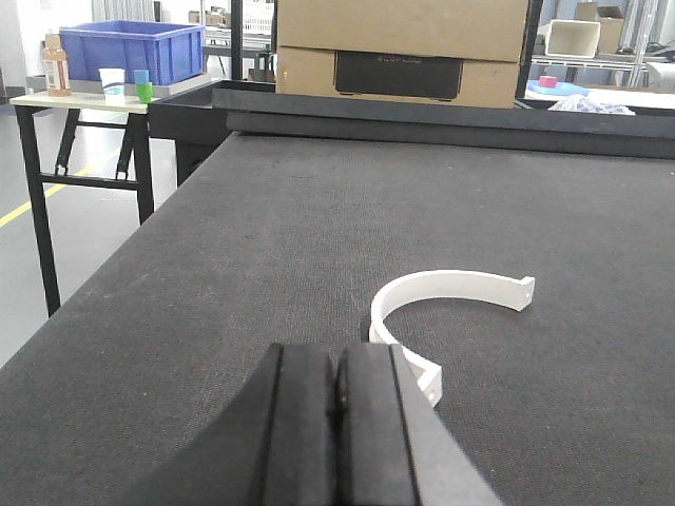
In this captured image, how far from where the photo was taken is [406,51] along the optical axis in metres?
0.96

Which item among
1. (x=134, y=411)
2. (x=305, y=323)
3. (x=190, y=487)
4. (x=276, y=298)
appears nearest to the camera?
(x=190, y=487)

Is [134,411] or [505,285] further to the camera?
[505,285]

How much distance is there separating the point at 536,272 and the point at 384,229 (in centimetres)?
16.6

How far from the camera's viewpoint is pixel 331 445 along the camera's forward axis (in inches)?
3.13

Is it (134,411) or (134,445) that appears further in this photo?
(134,411)

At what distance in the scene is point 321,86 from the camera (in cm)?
98.2

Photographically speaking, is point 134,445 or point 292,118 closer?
point 134,445

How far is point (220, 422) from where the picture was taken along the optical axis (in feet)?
0.27

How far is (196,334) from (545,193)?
56.4cm

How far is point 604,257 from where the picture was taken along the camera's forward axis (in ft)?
1.80

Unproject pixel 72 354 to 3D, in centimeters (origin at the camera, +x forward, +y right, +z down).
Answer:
(35.7, -17.3, 8.6)

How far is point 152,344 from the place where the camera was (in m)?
0.37

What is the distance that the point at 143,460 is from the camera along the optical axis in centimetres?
27.5

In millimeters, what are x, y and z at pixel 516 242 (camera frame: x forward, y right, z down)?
(573, 209, 15)

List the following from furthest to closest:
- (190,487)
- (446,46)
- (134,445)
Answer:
(446,46) > (134,445) > (190,487)

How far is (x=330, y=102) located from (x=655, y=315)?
66.4cm

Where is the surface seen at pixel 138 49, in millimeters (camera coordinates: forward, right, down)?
(1486, -531, -512)

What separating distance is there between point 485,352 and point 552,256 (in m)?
0.21

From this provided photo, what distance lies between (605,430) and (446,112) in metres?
0.74

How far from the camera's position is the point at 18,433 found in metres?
0.29

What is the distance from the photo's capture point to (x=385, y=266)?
0.50 meters

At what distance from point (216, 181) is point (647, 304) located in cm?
52.7
